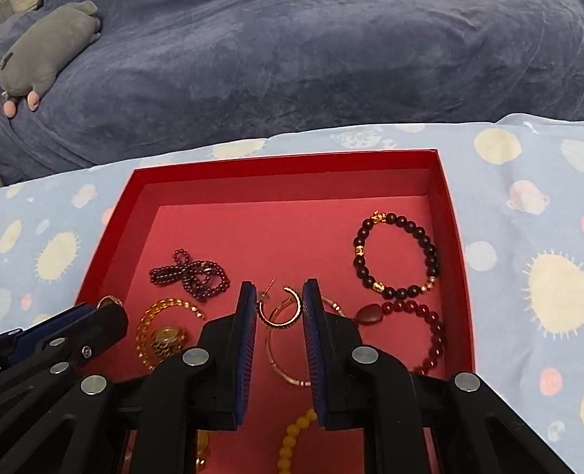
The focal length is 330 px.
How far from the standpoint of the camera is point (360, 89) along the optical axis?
65.1 centimetres

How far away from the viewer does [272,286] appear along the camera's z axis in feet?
0.759

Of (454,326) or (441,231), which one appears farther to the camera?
(441,231)

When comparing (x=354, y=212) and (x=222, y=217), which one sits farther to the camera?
(x=222, y=217)

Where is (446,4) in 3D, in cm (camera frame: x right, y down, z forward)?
(36.0, -51.6, 56.2)

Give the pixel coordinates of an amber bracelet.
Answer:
(165, 317)

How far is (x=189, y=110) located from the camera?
0.701 m

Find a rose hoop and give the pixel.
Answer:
(274, 321)

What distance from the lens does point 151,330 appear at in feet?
0.742

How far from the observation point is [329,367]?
79 mm

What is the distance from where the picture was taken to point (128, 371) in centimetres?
20.9

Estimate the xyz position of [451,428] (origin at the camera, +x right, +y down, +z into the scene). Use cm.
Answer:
(3.6, 4.3, 6.0)

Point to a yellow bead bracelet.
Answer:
(309, 467)

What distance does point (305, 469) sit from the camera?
158 mm

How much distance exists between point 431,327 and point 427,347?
0.013 metres

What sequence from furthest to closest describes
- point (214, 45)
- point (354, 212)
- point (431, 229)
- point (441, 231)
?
point (214, 45), point (354, 212), point (431, 229), point (441, 231)

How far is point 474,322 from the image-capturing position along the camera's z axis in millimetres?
188

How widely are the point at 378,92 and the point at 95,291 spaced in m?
0.652

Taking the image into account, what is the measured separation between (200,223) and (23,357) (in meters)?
0.187

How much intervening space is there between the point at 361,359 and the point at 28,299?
0.348 meters
